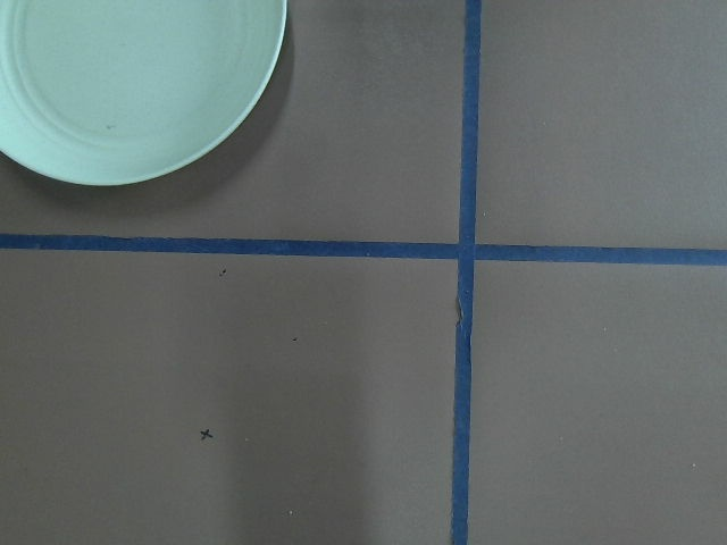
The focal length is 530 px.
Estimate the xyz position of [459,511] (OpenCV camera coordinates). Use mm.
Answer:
(60, 154, 335)

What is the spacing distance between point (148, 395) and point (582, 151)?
32.6 cm

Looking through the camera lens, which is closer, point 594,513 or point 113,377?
point 594,513

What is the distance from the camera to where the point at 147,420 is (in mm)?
350

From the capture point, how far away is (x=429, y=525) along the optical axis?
0.336 meters

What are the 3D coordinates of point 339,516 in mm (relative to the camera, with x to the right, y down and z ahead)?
(-17, 159, 340)

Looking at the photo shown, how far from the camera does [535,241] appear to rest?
1.105 feet

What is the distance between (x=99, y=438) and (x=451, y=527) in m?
0.239

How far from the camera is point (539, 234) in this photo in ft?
1.105

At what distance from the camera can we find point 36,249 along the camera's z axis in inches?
14.07

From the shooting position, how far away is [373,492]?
0.339 meters

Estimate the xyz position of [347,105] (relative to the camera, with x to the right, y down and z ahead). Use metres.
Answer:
(-0.012, -0.109, 0.346)

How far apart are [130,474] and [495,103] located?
343 mm

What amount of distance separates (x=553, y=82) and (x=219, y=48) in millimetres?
219

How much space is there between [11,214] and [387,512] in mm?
323

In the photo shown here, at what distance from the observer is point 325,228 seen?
0.345 m

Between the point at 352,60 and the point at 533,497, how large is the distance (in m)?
0.306

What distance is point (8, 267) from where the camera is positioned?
35.8 cm

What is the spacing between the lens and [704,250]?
33.0 centimetres
